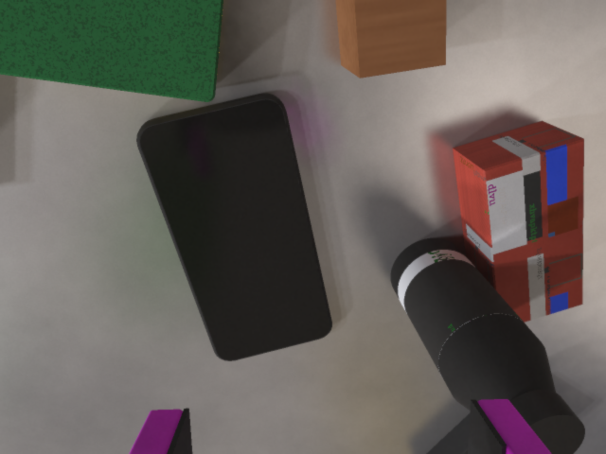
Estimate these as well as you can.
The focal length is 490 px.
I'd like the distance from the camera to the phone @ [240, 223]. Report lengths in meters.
0.263m or so.
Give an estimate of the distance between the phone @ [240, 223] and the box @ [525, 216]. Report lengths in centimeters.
Best guess: 14.9cm.
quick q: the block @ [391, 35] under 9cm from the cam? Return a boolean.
false
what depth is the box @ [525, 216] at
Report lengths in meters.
Its depth is about 0.252m.
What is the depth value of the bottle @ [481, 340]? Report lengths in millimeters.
Its depth is about 214mm.
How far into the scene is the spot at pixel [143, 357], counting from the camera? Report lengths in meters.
Maybe 0.303m.
